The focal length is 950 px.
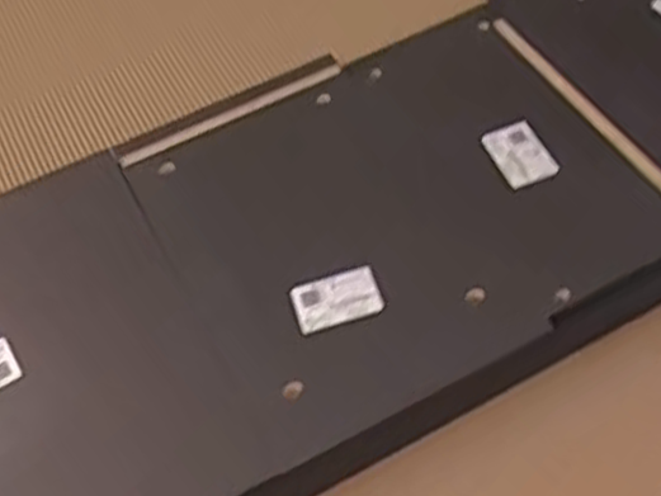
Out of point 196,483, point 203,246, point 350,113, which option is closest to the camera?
point 196,483

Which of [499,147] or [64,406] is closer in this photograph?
[64,406]

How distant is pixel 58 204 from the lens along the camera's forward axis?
2.538 feet

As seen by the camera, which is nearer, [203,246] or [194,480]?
[194,480]

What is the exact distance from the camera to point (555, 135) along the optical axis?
2.487 feet

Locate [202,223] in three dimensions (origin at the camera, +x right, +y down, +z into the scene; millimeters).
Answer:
(-100, -19, 744)

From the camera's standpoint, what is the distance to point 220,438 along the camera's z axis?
2.169 ft

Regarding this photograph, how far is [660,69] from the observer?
848 mm

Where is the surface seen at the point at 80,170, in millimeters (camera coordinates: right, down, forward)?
(-208, -64, 798)

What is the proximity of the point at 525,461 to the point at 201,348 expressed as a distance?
34.1cm

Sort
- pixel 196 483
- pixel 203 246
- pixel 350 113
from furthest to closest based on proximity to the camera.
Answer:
pixel 350 113, pixel 203 246, pixel 196 483

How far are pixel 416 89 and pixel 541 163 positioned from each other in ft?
0.388

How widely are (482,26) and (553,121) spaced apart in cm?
12.2

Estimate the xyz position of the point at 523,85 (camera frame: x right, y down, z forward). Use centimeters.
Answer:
(16.1, -13.6, 78.9)

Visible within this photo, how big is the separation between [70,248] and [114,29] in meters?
0.300

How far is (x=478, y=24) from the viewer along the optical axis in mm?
828

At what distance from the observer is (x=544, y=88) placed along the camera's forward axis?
30.97 inches

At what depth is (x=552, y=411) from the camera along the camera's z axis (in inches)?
34.06

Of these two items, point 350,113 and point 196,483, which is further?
point 350,113

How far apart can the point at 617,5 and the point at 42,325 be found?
0.555m

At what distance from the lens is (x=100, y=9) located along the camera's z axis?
0.946 meters

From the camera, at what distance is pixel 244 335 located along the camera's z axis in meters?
0.686

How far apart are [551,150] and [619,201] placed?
0.069 meters
